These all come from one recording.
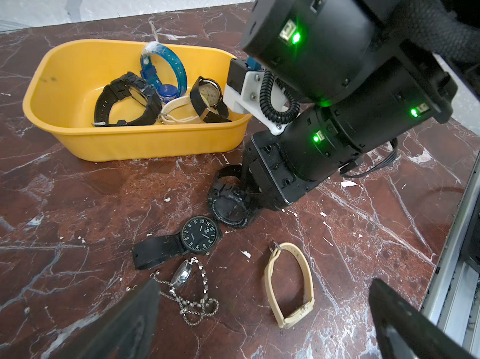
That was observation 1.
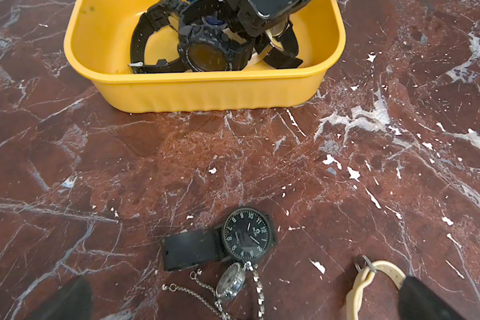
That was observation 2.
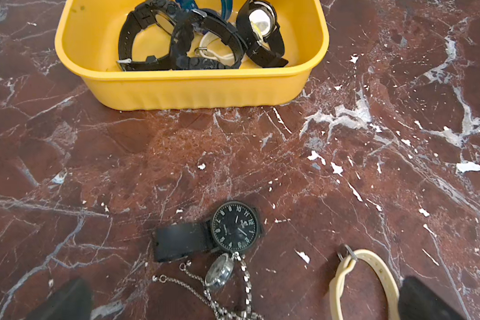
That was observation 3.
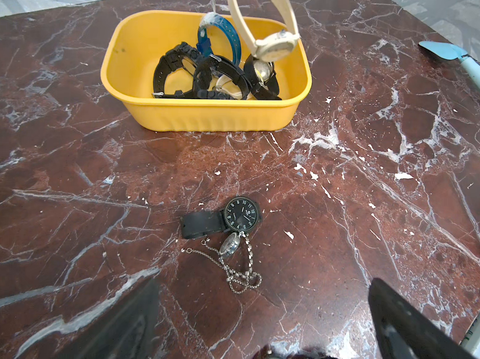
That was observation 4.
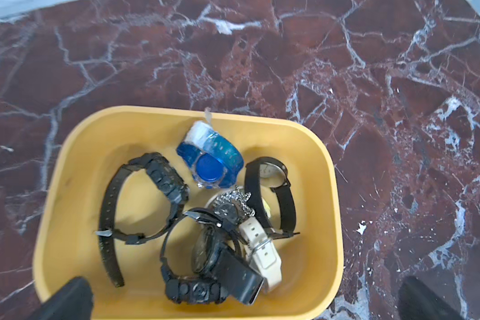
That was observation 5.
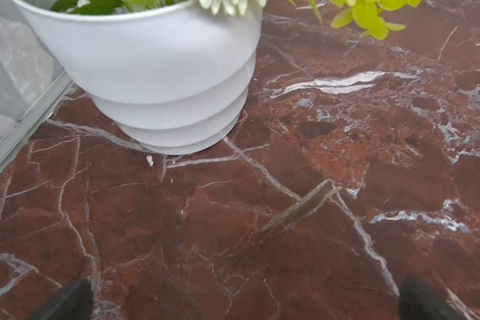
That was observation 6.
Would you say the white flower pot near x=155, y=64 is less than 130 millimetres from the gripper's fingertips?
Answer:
yes
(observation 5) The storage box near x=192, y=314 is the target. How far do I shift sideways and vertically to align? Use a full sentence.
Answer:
To center the storage box near x=192, y=314 on the tool axis, the gripper moves 44 millimetres left and 144 millimetres down.
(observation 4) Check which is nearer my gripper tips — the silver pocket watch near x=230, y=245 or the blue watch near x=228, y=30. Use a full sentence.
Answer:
If you compare the silver pocket watch near x=230, y=245 and the blue watch near x=228, y=30, the one nearest the gripper jaws is the silver pocket watch.
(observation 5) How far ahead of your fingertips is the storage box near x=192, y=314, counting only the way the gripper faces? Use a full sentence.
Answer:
Moving straight along its axis, the tool tip reaches the level of the storage box near x=192, y=314 after 85 millimetres.
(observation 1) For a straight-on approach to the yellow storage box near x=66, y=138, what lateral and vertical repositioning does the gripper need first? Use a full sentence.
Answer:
To center the yellow storage box near x=66, y=138 on the tool axis, the gripper moves 204 millimetres left and 21 millimetres up.
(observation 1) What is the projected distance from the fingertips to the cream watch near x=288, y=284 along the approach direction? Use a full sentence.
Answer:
The fingertips would draw level with the cream watch near x=288, y=284 after a forward move of 92 millimetres.
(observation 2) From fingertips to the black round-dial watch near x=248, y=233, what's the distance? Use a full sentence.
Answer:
Distance from the claw tips to the black round-dial watch near x=248, y=233 is estimated at 145 millimetres.
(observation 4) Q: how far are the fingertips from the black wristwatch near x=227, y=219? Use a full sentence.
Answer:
From the end effector fingertips to the black wristwatch near x=227, y=219 it is 138 millimetres.
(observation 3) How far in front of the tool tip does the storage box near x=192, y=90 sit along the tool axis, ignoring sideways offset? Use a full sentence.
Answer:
The storage box near x=192, y=90 lies ahead of the gripper tips, along the gripper axis, by 192 millimetres.
